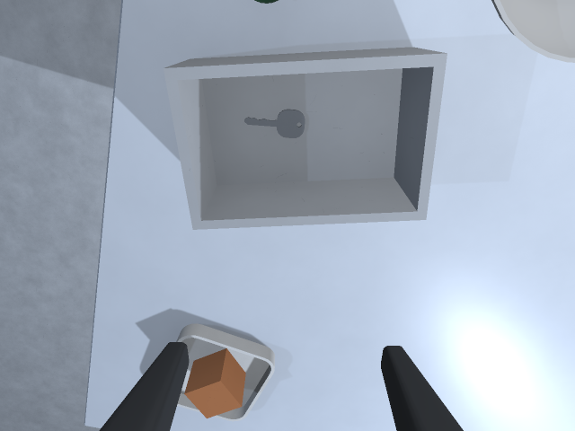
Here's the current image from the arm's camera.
1. Estimate the true distance between the point at column 517, row 294 and the key located at column 283, row 123. [inches] Answer in JSON.
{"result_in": 12.2}
2. Along the viewing direction, how far away is the cube located at column 216, row 383? [inches] Answer in JSON.
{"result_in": 15.9}
3. Estimate the distance between the camera and the key located at column 283, row 123. [inches] Answer in JSON.
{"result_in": 12.7}
4. how far away is the cube located at column 216, row 383 from the bin located at column 337, row 150
[inches] Answer in JSON.
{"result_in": 10.7}
